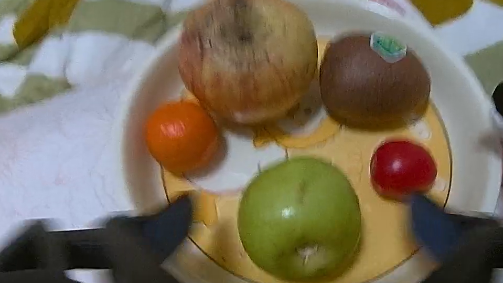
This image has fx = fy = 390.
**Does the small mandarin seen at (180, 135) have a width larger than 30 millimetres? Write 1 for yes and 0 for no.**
1

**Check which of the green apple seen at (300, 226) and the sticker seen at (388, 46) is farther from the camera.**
The sticker lies farther out.

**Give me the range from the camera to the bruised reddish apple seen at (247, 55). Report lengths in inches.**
7.2 inches.

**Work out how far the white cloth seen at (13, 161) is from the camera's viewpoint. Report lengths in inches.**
Its depth is about 8.0 inches.

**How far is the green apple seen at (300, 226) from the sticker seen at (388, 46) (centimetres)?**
That's roughly 11.8 centimetres.

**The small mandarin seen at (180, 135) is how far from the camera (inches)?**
Maybe 7.3 inches.

